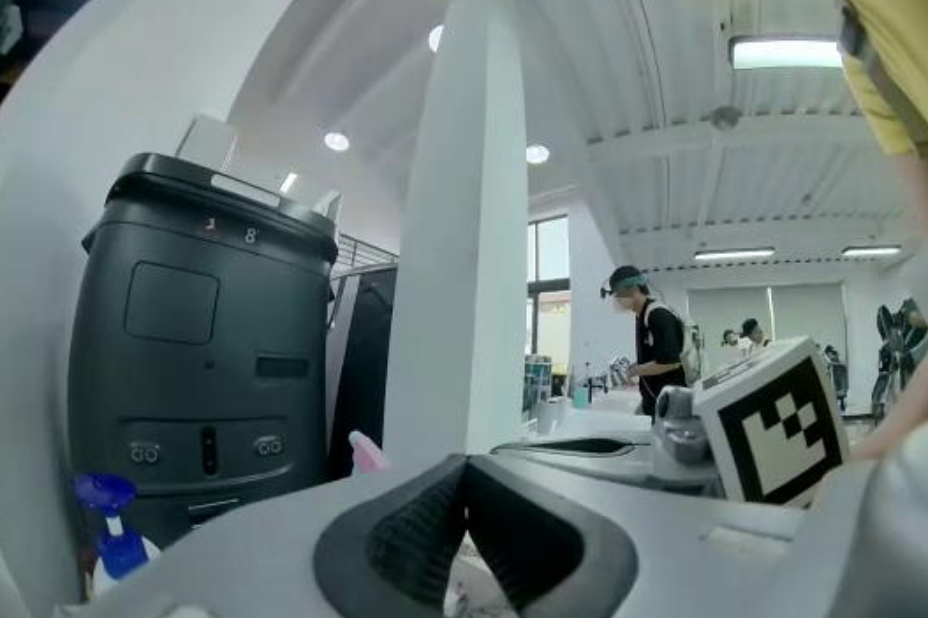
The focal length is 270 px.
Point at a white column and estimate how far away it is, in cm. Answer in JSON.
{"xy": [460, 236], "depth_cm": 48.9}
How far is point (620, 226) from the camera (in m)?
3.147
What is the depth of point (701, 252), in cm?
295.4
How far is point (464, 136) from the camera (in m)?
0.525
